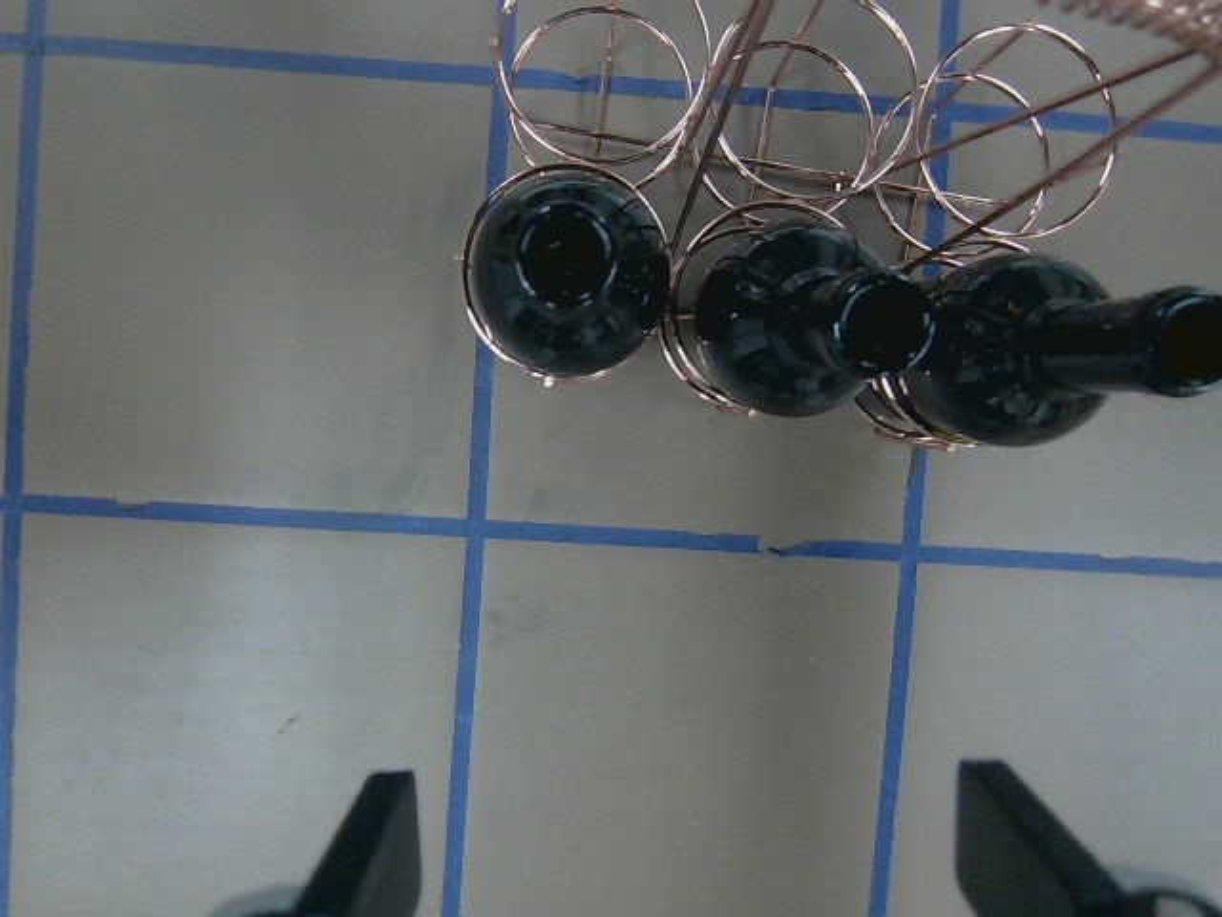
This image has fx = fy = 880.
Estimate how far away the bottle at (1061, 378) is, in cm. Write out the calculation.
True span ≈ 6.0 cm
Opposite edges: (1049, 440), (1083, 272)
Span in the image = √((1083 - 1049)² + (440 - 272)²) = 171 px
Depth = focal length × true span / span in the image = 880 × 6.0 / 171 = 30.9 cm
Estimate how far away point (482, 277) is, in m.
0.316
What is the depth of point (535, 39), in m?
0.456
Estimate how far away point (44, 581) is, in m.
0.466
